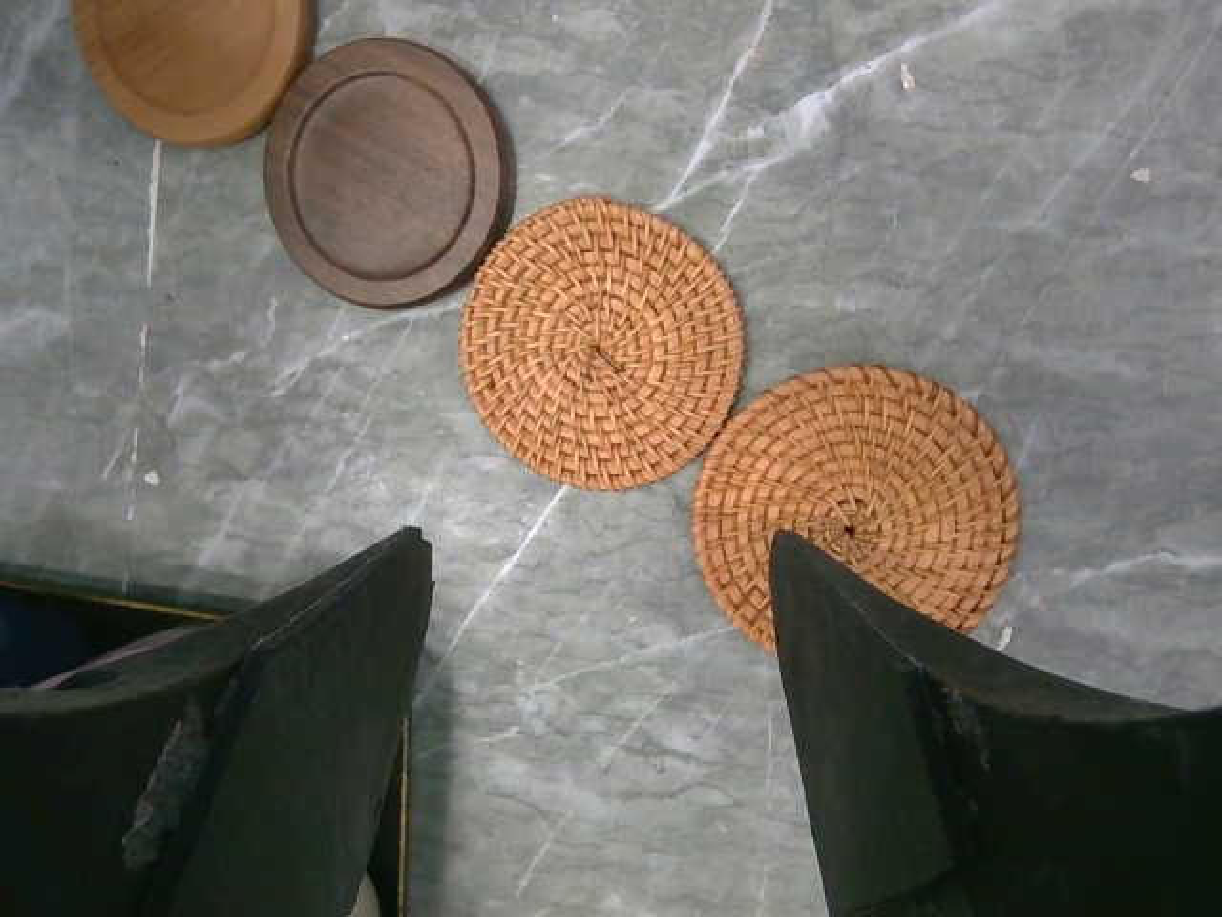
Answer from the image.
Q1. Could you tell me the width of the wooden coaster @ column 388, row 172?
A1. 8.9 cm

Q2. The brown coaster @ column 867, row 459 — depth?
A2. 24.8 cm

